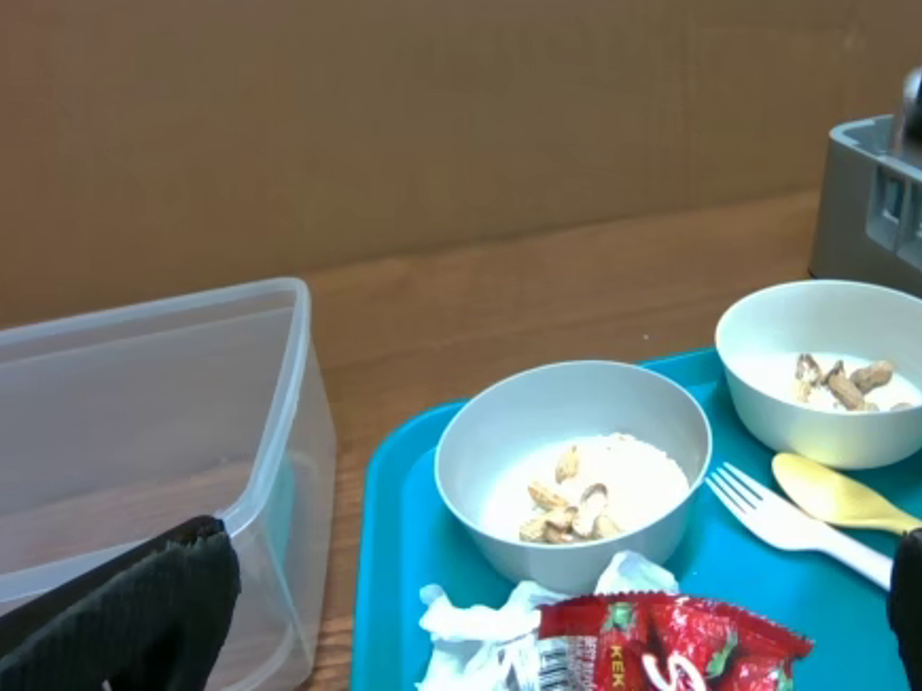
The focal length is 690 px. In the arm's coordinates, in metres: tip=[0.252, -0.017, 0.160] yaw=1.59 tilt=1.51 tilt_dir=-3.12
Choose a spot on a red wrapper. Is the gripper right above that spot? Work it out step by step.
Red wrapper: pixel (636, 641)
Spot straight below the gripper: below the picture
Error right in the picture: about 0.010 m
Error up in the picture: about 0.057 m
Picture right, in the arm's axes = (cos(yaw), sin(yaw)) = (cos(1.59), sin(1.59)) = (-0.019, 1.000)
Picture up, in the arm's axes = (-sin(yaw), cos(yaw)) = (-1.000, -0.019)
Move = error right * picture right + error up * picture up = 0.010 * (-0.019, 1.000) + 0.057 * (-1.000, -0.019) = (-0.057, 0.009) m
Target = tip + move = (0.252, -0.017) + (-0.057, 0.009) = (0.195, -0.008) m
Distance to move = sqrt((-0.057)^2 + 0.009^2) = 0.058 m
Lined up (within 0.02 m)? 0.058 >= 0.02, so no
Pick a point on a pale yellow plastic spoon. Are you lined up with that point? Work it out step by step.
Pale yellow plastic spoon: pixel (834, 499)
Spot straight below the gripper: below the picture
Error right in the picture: about 0.105 m
Error up in the picture: about 0.161 m
Picture right, in the arm's axes = (cos(yaw), sin(yaw)) = (cos(1.59), sin(1.59)) = (-0.019, 1.000)
Picture up, in the arm's axes = (-sin(yaw), cos(yaw)) = (-1.000, -0.019)
Move = error right * picture right + error up * picture up = 0.105 * (-0.019, 1.000) + 0.161 * (-1.000, -0.019) = (-0.163, 0.102) m
Target = tip + move = (0.252, -0.017) + (-0.163, 0.102) = (0.089, 0.085) m
Distance to move = sqrt((-0.163)^2 + 0.102^2) = 0.192 m
Lined up (within 0.02 m)? 0.192 >= 0.02, so no
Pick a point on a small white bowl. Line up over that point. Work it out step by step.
Small white bowl: pixel (829, 319)
Spot straight below the gripper: below the picture
Error right in the picture: about 0.139 m
Error up in the picture: about 0.277 m
Picture right, in the arm's axes = (cos(yaw), sin(yaw)) = (cos(1.59), sin(1.59)) = (-0.019, 1.000)
Picture up, in the arm's axes = (-sin(yaw), cos(yaw)) = (-1.000, -0.019)
Move = error right * picture right + error up * picture up = 0.139 * (-0.019, 1.000) + 0.277 * (-1.000, -0.019) = (-0.280, 0.134) m
Target = tip + move = (0.252, -0.017) + (-0.280, 0.134) = (-0.028, 0.117) m
Distance to move = sqrt((-0.280)^2 + 0.134^2) = 0.310 m
Lined up already (within 0.02 m)? 0.310 >= 0.02, so no
